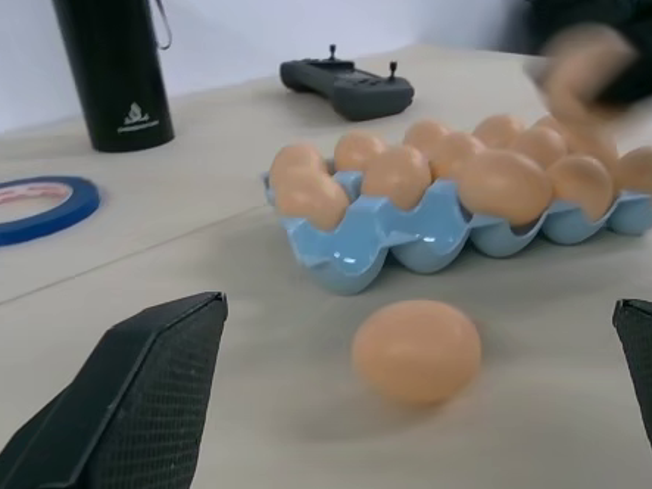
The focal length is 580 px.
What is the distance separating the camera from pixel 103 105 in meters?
0.575

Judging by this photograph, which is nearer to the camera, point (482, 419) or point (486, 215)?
point (482, 419)

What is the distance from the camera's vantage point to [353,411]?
0.221m

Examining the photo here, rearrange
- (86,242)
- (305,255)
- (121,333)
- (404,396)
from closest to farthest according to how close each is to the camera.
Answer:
(121,333)
(404,396)
(305,255)
(86,242)

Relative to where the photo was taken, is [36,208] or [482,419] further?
[36,208]

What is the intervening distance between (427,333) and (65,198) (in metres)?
0.360

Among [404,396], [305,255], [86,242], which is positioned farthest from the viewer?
[86,242]

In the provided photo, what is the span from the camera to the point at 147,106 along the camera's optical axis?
0.583m

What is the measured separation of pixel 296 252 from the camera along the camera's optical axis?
0.984 feet

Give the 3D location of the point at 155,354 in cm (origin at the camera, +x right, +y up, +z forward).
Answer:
(-2.1, -1.4, 7.4)

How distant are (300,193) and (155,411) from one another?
26.3 cm

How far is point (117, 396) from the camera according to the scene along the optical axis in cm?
6.6

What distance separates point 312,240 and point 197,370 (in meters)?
0.222

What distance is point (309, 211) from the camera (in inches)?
12.89

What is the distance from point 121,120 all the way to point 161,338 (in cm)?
54.7

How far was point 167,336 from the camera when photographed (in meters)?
0.078

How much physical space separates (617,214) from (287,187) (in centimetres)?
19.2

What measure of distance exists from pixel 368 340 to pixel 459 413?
4.6 cm

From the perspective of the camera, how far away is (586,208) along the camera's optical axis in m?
0.306

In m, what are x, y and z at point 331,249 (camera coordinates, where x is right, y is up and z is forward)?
(0.003, -0.003, 0.309)

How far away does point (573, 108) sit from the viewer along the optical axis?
0.880 feet

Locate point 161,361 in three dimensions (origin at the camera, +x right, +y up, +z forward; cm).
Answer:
(-2.1, -1.5, 7.6)

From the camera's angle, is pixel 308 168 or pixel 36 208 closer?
pixel 308 168
